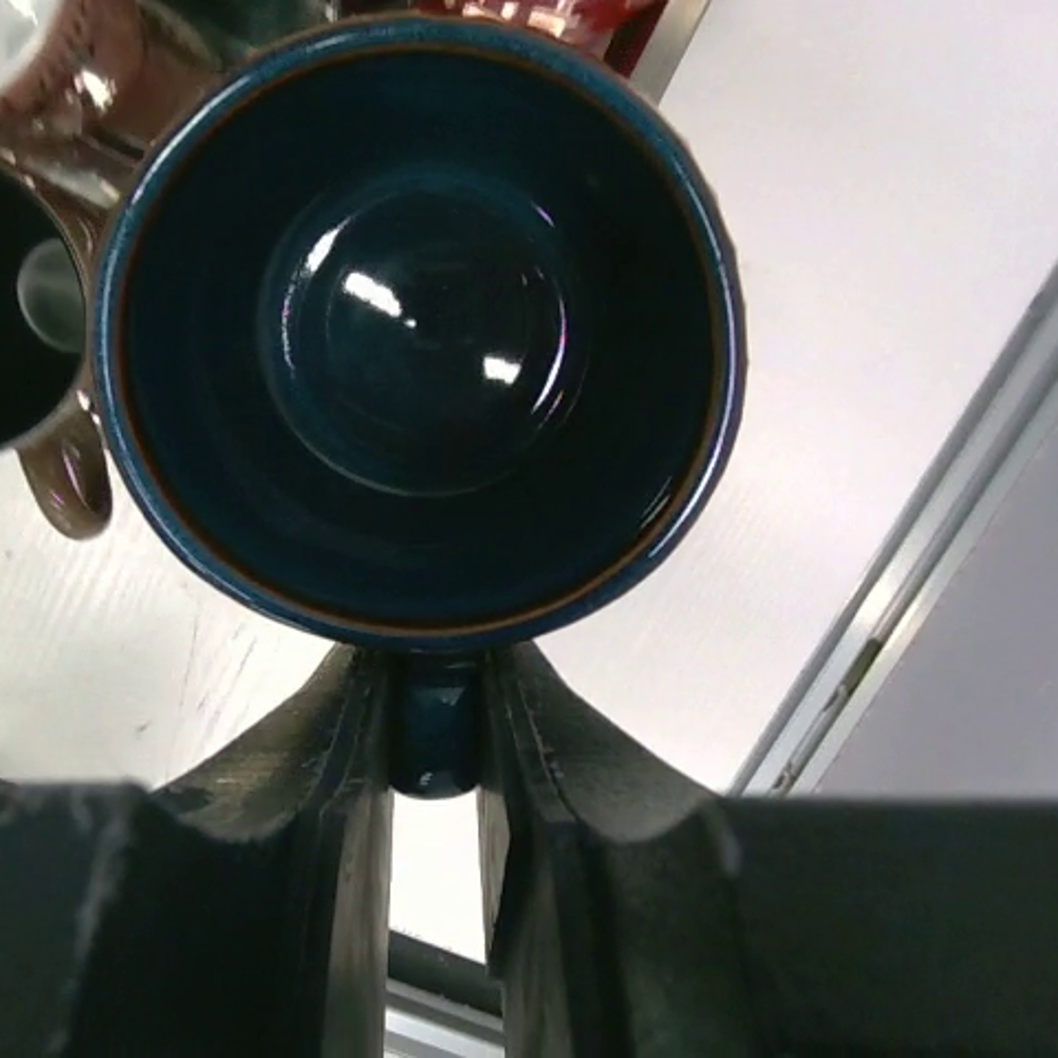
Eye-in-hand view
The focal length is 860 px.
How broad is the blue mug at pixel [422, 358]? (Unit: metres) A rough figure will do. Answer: 0.08 metres, roughly.
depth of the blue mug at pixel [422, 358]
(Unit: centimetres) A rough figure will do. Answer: It's roughly 13 centimetres from the lens.
